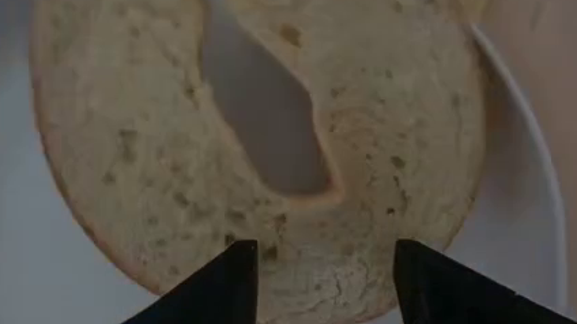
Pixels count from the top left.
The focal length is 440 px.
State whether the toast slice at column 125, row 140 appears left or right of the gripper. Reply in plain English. Aligning the TCP with the toast slice at column 125, row 140 requires a shift to the left.
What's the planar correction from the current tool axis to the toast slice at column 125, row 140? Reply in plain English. To line the gripper up with the toast slice at column 125, row 140 in its own frame, it should move 2.0 in to the left and 1.1 in up.
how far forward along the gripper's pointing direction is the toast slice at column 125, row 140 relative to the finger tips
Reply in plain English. The fingertips would draw level with the toast slice at column 125, row 140 after a forward move of 0.3 in.
